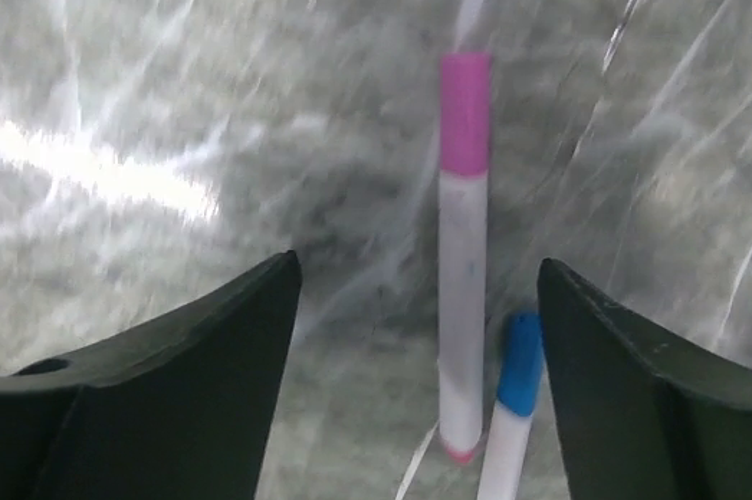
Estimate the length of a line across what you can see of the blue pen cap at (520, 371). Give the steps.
Real span ≈ 3.1 cm
Edge pixels: (514, 412), (531, 312)
Span in pixels = √((531 - 514)² + (412 - 312)²) = 101 px
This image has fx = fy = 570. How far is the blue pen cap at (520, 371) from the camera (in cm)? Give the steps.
Distance = focal length · real span / span in pixels = 570 · 3.1 / 101 = 17.5 cm
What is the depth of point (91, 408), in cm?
6.1
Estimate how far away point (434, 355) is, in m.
0.170
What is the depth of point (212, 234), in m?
0.146
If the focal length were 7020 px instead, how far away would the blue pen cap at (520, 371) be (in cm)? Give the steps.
Distance = focal length · real span / span in pixels = 7020 · 3.1 / 101 = 215.5 cm
